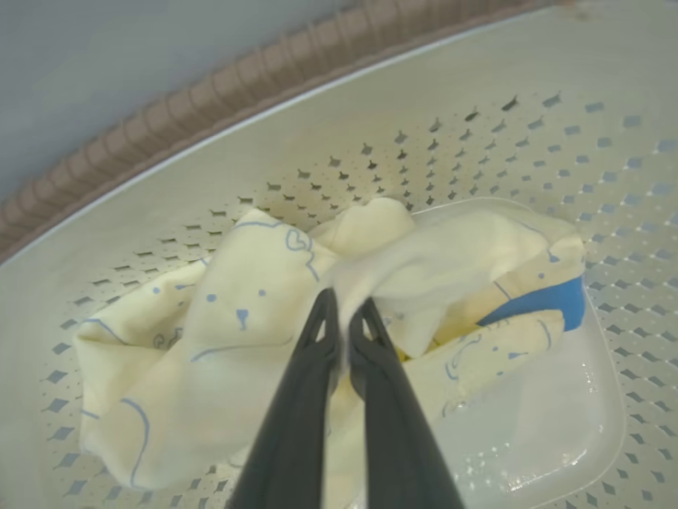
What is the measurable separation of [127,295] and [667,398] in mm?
250

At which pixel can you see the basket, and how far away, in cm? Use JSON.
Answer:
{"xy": [638, 176], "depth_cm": 11.8}

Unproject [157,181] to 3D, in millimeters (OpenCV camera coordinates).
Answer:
(-53, -21, 101)

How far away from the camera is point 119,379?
0.510ft

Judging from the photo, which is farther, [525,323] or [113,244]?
[525,323]

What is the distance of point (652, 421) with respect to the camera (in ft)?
0.52

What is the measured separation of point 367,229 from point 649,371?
0.15 m

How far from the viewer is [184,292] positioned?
6.50 inches

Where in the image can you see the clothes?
[249,311]

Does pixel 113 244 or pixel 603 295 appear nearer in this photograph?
pixel 113 244

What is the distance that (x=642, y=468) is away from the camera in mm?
164

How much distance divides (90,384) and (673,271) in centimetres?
24.9

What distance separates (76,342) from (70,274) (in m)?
0.04

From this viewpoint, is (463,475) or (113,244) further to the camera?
(463,475)

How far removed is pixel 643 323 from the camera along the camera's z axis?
0.15 m

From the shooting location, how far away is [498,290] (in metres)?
0.19

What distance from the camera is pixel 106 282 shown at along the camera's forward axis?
0.474 ft

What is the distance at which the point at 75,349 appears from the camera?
0.517 ft

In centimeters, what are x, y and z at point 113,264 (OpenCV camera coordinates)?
(-8.7, 0.4, 13.5)
